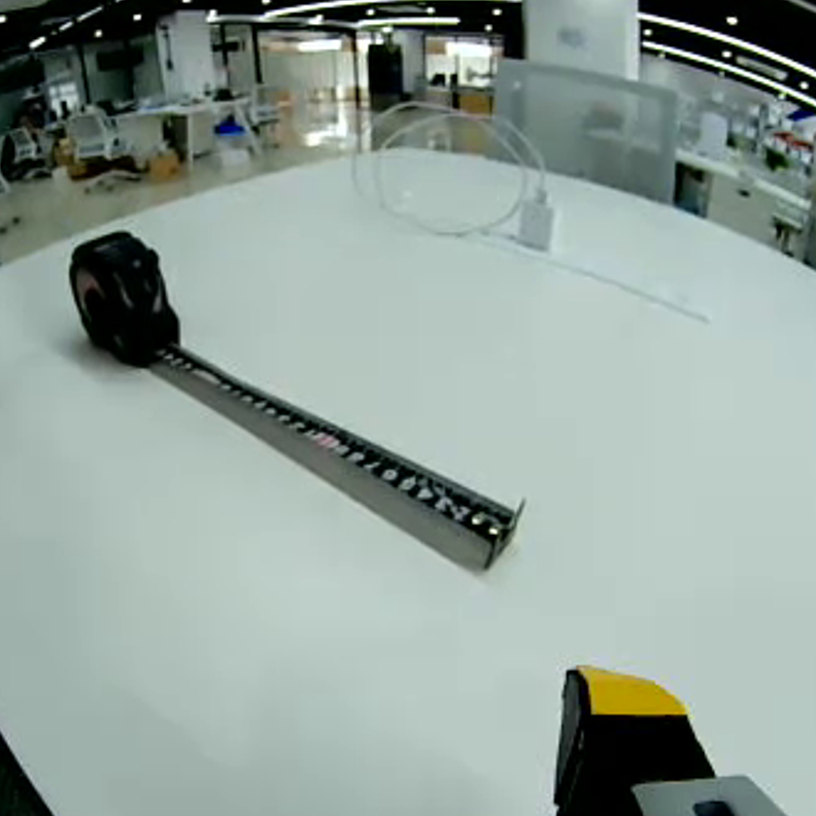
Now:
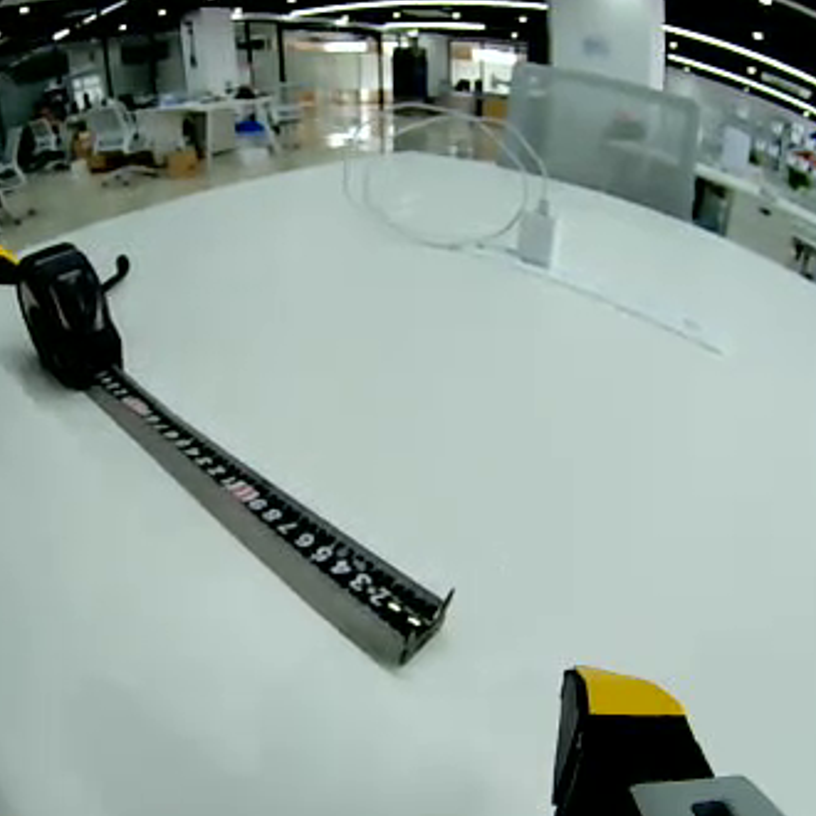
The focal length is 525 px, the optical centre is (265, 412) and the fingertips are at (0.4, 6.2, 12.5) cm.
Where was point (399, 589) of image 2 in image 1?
[477, 507]
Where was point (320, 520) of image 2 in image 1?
[399, 458]
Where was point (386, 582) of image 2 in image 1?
[465, 502]
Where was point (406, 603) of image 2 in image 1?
[485, 516]
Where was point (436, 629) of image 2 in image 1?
[511, 536]
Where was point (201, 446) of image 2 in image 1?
[276, 406]
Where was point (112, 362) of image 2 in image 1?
[170, 340]
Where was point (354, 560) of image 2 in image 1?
[435, 487]
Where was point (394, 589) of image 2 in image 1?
[473, 507]
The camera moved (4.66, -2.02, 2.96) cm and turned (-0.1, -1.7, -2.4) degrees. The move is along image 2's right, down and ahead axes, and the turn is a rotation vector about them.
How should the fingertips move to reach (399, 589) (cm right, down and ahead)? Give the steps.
Same point in image 1: (477, 507)
Lens distortion: too large to triangulate
Depth ≈ 17.9 cm
Right of the camera ≈ 4.9 cm
Down from the camera ≈ 6.5 cm
Offset = (right, down, depth) - fingertips = (4.9, 6.5, 17.9) - (0.4, 6.2, 12.5) = (4.5, 0.3, 5.4) cm
Between the fingers? no
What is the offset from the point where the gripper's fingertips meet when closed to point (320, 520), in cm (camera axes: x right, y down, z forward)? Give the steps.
Same point in image 1: (399, 458)
Lens distortion: small
Without the rotation = (399, 458) rotated by (0.1, 1.7, 2.4) degrees = (414, 463)
Parallax in x = 414 - 320 = 94 px
Pixels from centre = 414 - 265 = 149 px
Depth = (focal length × move right - pixels from centre × move ahead) / parallax = (525 × 4.66 - 149 × 2.96) / 94 = (2446.5 - 441.04) / 94 = 2005.46 / 94 = 21.3 cm
Right of the camera = (x - centre x) × depth / focal length = (320 - 265) × 21.3 / 525 = 2.2 cm
Down from the camera = (y - centre y) × depth / focal length = (520 - 412) × 21.3 / 525 = 4.4 cm
Offset = (right, down, depth) - fingertips = (2.2, 4.4, 21.3) - (0.4, 6.2, 12.5) = (1.8, -1.8, 8.8) cm
Between the fingers? no
